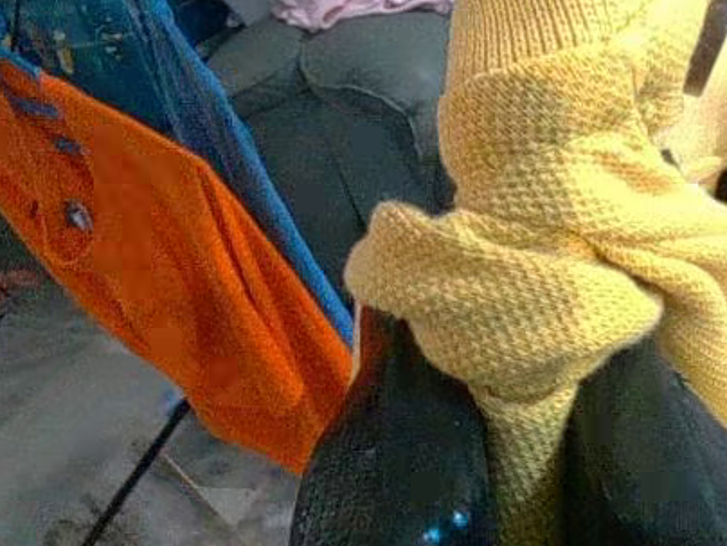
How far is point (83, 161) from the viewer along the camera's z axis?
28.33 inches

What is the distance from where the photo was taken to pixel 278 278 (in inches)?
27.68

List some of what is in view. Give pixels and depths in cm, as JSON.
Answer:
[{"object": "yellow knit", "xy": [565, 258], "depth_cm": 6.6}]

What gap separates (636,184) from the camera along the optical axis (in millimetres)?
72

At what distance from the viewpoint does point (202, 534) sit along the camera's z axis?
1.138 m

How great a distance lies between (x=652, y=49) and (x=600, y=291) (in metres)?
0.027

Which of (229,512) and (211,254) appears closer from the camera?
(211,254)

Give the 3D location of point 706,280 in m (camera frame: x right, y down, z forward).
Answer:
(0.037, 0.001, 0.075)

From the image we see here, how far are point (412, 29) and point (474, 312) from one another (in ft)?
3.363

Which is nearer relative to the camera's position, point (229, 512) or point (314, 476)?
point (314, 476)

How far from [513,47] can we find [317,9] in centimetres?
107.5

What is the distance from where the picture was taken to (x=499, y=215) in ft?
0.224

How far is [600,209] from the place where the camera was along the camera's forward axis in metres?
0.067

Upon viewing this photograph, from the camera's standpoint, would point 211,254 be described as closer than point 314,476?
No

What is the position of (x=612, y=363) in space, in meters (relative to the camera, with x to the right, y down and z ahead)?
(0.023, 0.008, 0.065)

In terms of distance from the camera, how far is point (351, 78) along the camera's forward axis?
3.319 ft

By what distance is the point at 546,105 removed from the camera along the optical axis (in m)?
0.066

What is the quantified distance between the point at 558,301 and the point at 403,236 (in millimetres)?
17
